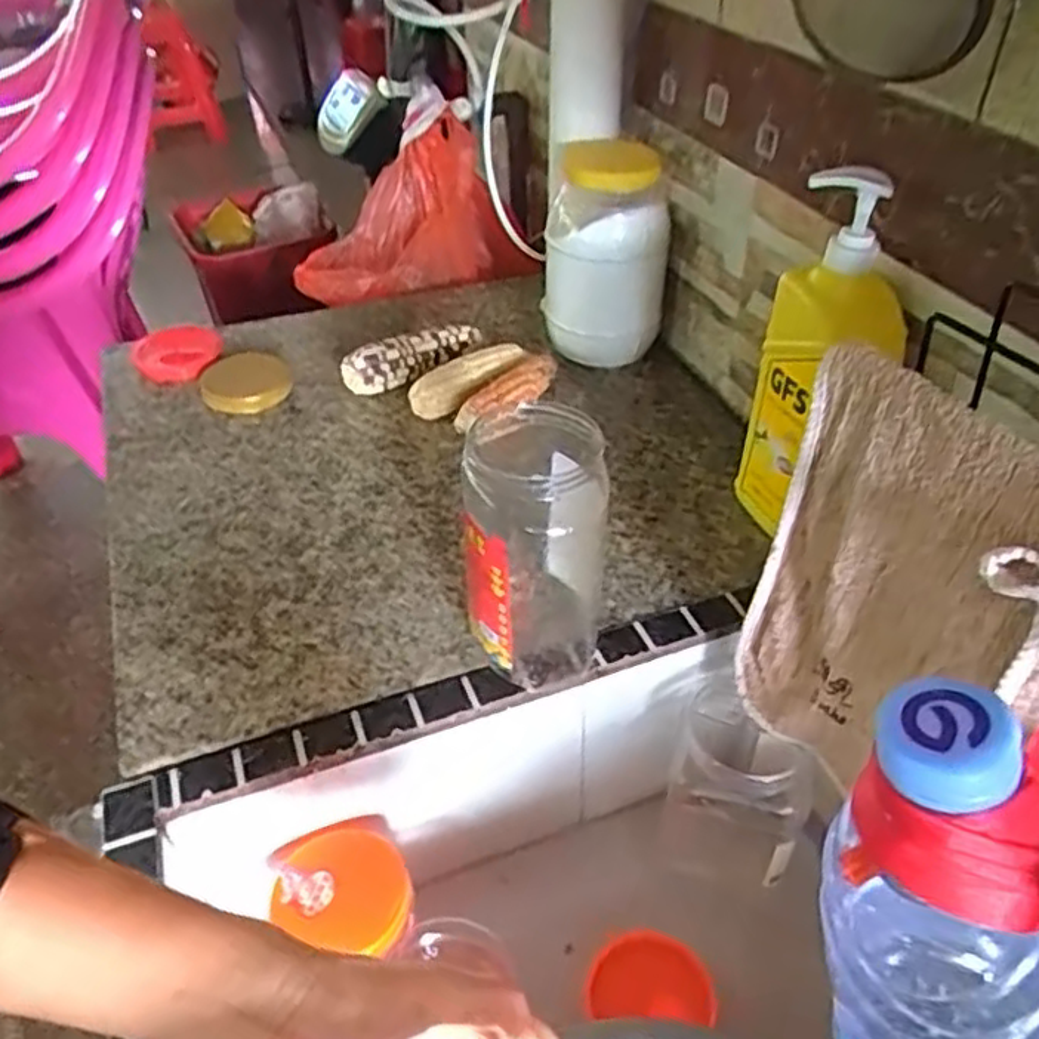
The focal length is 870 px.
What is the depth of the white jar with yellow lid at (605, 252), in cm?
88.0
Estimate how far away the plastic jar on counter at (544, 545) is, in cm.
58.5
